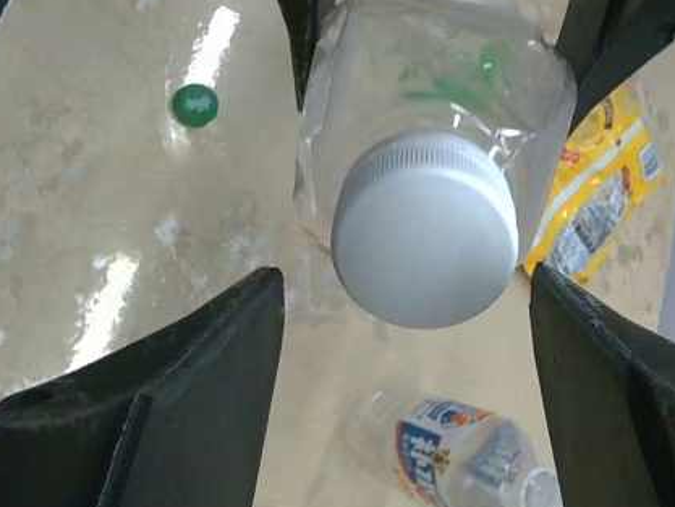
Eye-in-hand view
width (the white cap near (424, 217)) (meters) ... 0.037
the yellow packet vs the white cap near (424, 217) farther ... yellow packet
